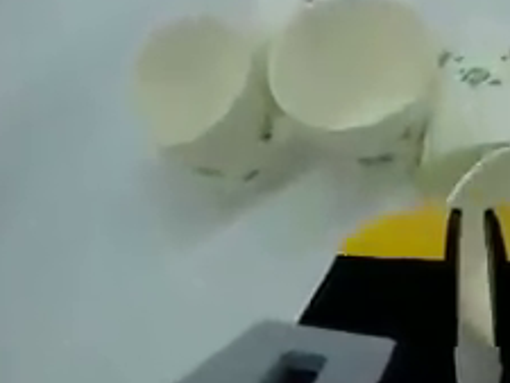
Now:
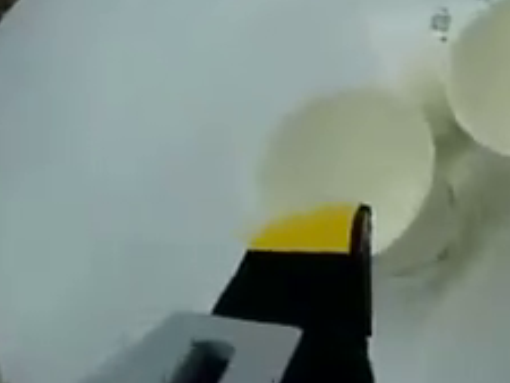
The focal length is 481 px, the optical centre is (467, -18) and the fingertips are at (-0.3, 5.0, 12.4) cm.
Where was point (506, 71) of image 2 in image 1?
[320, 50]
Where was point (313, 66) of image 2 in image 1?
out of view
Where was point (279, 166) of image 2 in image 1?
[145, 63]
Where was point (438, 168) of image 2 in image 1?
[250, 105]
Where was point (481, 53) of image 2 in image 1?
[306, 29]
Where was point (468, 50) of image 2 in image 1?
[302, 24]
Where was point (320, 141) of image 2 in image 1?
[178, 54]
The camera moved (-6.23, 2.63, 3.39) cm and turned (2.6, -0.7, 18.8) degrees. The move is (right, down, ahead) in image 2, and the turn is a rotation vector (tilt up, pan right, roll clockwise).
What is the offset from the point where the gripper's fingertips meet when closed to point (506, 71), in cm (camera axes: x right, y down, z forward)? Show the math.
Same point in image 1: (320, 50)
Lens distortion: small
With the camera's turn undone = (320, 50) rotated by (-2.6, 0.7, -18.8) degrees = (358, 115)
Disparity in x = 358 - 506 = -148 px
Pixels from centre = 358 - 467 = -109 px
Depth = (focal length * move right - pixels from centre * move ahead) / disparity = (481 * (-6.23) - (-109) * 3.39) / (-148) = (-2996.63 - (-369.51)) / (-148) = -2627.12 / (-148) = 17.8 cm
Right of the camera = (x - centre x) * depth / focal length = (506 - 467) * 17.8 / 481 = 1.4 cm
Down from the camera = (y - centre y) * depth / focal length = (71 - (-18)) * 17.8 / 481 = 3.3 cm
From the fingertips = (right, down, depth) - fingertips = (1.4, 3.3, 17.8) - (-0.3, 5.0, 12.4) = (1.7, -1.7, 5.4) cm
Would the fingertips close on that exact spot? no
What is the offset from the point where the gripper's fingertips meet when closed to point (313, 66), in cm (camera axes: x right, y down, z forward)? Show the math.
Same point in image 1: out of view, so can't triangulate
Estimated depth: about 30.4 cm
Right of the camera: about -10.2 cm
Down from the camera: about 5.6 cm
From the fingertips = (right, down, depth) - fingertips = (-10.2, 5.6, 30.4) - (-0.3, 5.0, 12.4) = (-9.9, 0.6, 18.0) cm
Would the fingertips close on that exact spot? no
